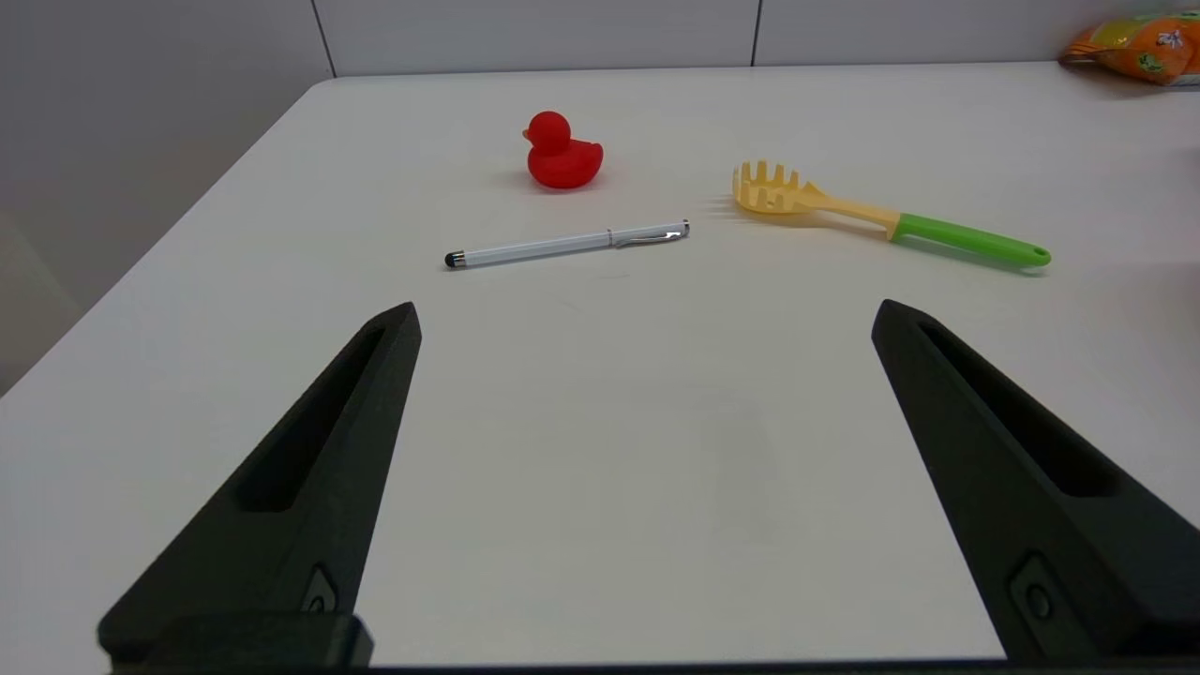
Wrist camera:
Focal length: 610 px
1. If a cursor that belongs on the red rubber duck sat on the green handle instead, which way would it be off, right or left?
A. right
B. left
A
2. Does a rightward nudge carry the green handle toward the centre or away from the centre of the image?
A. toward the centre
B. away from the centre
B
